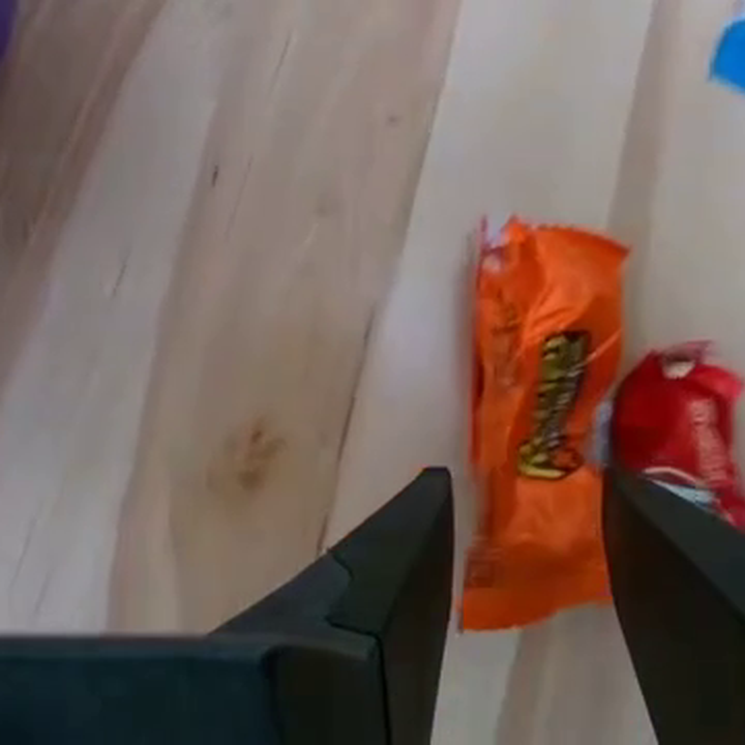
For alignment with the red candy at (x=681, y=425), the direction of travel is right.
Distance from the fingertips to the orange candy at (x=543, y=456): 1.9 cm.
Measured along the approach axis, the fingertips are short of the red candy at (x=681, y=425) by 2.6 cm.
